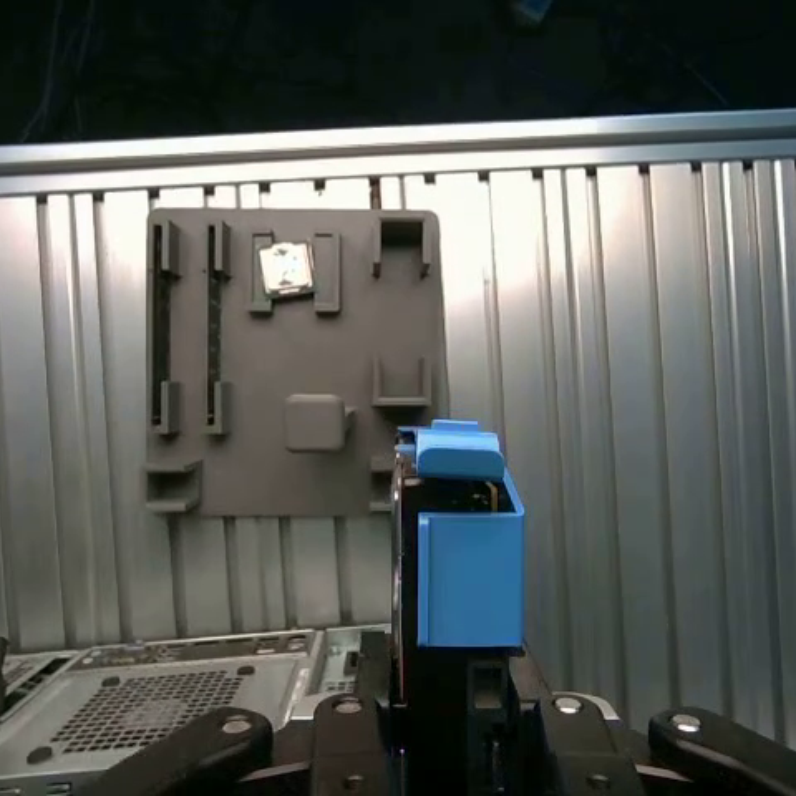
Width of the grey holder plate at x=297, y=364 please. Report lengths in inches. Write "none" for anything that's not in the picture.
My estimate is 8.0 inches.
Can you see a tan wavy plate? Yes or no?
no
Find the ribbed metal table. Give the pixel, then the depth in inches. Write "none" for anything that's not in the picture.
x=708, y=413, 19.1 inches
